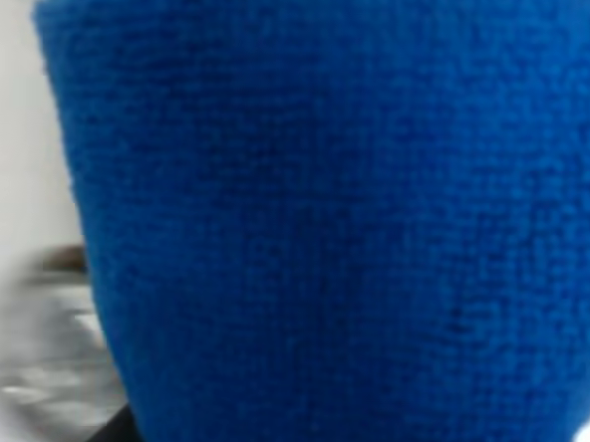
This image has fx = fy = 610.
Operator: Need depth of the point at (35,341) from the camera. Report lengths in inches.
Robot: About 10.7 inches
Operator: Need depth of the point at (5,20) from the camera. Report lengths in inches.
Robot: About 11.3 inches
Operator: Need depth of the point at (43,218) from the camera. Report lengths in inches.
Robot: About 11.0 inches
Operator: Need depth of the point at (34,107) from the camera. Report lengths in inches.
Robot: About 11.1 inches
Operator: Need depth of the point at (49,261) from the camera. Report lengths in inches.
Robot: About 10.9 inches
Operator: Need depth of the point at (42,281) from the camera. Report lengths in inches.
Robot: About 10.8 inches
